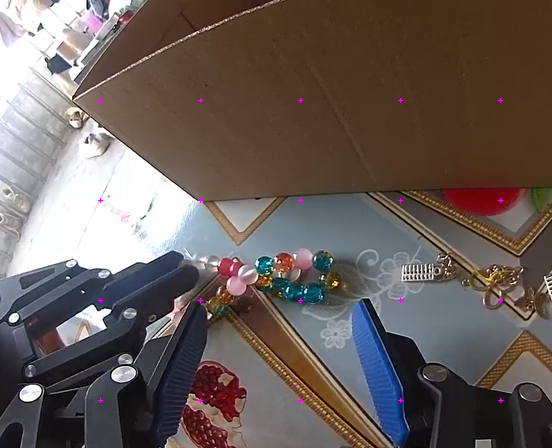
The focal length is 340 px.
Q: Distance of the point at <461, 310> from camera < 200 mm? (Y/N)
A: Y
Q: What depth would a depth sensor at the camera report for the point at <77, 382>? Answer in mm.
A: 99
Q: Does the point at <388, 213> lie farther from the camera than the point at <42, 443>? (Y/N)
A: Y
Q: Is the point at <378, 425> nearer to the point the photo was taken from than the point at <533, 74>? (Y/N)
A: N
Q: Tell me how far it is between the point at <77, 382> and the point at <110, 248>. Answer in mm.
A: 195
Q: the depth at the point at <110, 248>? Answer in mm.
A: 276
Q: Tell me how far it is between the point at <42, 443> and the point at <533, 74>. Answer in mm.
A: 161
